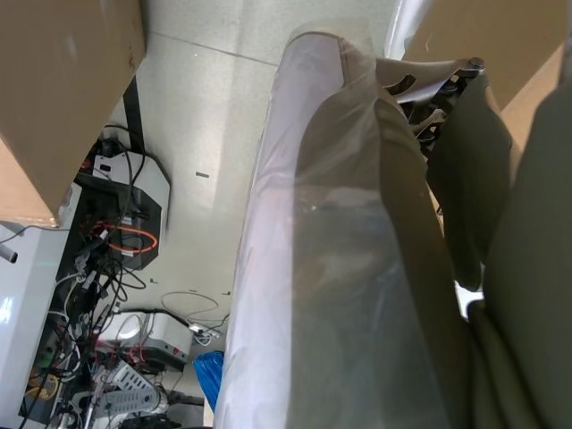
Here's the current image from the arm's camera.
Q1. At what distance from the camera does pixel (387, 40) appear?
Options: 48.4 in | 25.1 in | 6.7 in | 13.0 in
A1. 25.1 in

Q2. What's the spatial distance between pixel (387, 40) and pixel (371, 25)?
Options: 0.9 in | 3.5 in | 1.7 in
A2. 1.7 in

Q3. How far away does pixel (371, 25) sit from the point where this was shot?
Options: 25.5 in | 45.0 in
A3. 25.5 in

